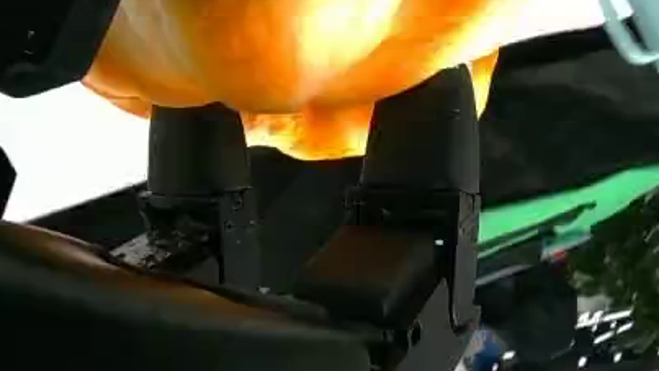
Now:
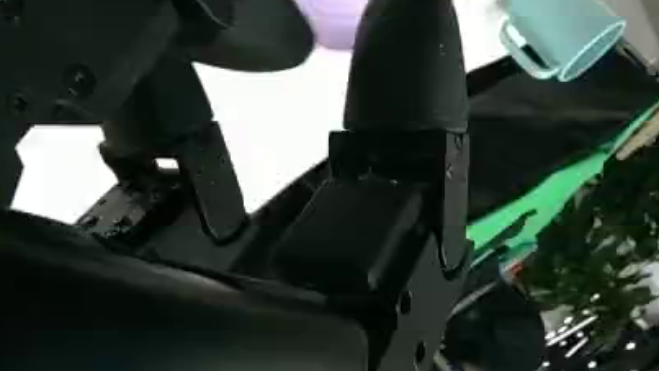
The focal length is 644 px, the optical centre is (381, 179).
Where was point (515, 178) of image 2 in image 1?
[581, 166]
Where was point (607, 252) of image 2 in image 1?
out of view
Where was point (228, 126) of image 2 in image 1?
hidden
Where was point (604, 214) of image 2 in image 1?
out of view
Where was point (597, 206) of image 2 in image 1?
out of view
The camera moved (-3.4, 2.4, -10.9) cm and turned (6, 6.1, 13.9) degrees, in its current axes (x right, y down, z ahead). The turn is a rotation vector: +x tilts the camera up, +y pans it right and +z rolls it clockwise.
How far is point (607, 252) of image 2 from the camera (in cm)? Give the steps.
In image 1: out of view, so can't triangulate
Depth by eye ≈ 430.3 cm
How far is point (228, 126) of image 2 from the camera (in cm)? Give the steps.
In image 1: hidden, so can't triangulate
Depth by eye ≈ 46.5 cm
